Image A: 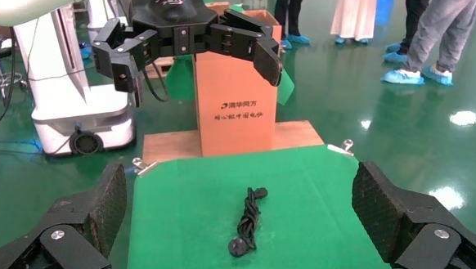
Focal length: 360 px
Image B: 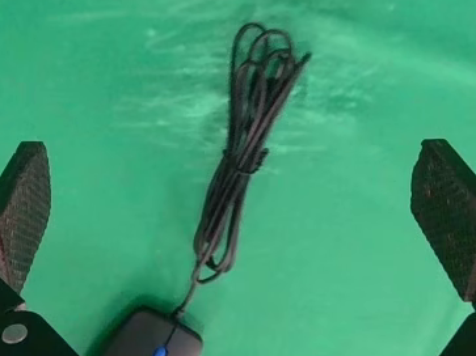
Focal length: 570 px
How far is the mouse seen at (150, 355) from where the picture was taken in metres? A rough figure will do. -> 0.3 m
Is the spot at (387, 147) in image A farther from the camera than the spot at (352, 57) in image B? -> Yep
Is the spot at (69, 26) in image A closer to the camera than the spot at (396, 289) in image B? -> Nope
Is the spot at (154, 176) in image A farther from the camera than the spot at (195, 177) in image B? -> Yep
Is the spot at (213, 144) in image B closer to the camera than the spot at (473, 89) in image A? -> Yep
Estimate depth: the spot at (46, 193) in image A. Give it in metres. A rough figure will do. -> 1.9 m
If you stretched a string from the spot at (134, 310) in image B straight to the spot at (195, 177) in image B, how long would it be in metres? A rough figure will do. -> 0.1 m
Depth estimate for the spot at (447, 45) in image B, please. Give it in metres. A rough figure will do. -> 0.3 m
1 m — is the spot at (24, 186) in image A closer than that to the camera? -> Nope
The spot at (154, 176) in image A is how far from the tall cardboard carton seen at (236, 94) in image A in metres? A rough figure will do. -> 1.0 m
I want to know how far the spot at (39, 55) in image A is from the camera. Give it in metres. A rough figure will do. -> 1.9 m
